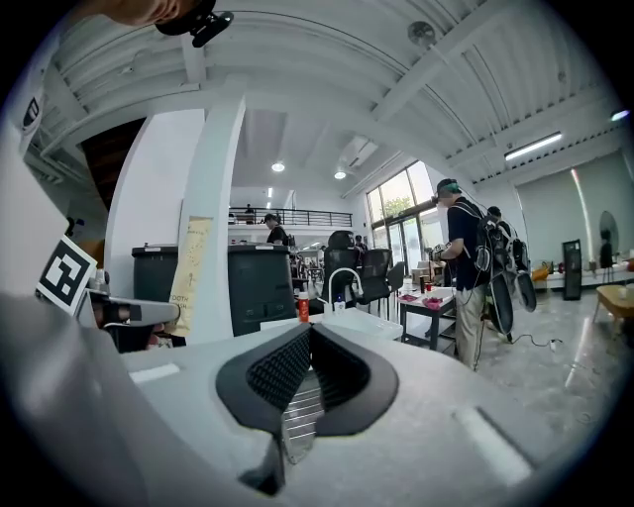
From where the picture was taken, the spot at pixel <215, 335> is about 23.9 inches away.
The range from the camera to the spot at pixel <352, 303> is 53.7 inches.
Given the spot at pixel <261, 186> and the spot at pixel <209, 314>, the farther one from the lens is the spot at pixel <261, 186>.
